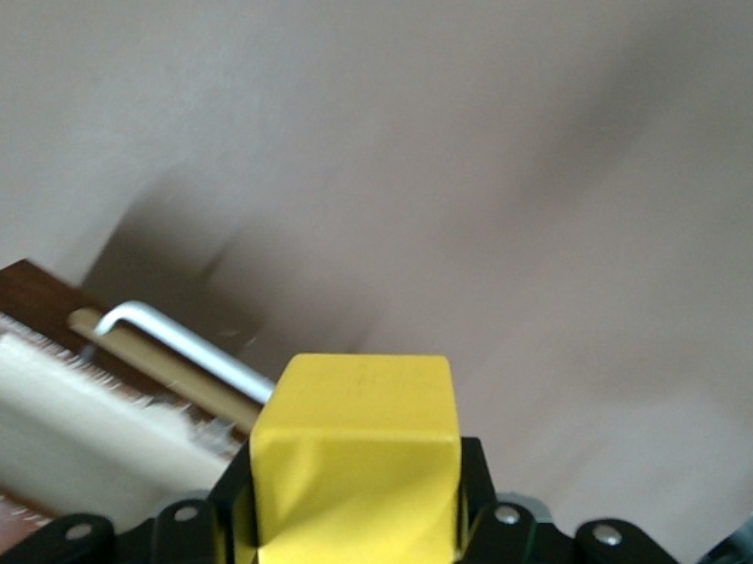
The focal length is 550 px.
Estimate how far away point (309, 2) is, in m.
0.473
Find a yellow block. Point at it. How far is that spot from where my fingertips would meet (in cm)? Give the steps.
Where the fingertips would meet: at (366, 468), depth ≈ 16.4 cm
Yellow block: at (357, 432), depth ≈ 12.6 cm
Ahead = object depth − fingertip depth = 12.6 − 16.4 = -3.8 cm
Right of the fingertips ≈ 0.0 cm
Down from the fingertips ≈ -2.2 cm
Straight-line distance = √(ahead² + right² + down²) = √((-3.8)² + 0.0² + (-2.2)²) = 4.4 cm
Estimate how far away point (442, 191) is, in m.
0.535
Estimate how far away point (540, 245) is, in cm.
55.8
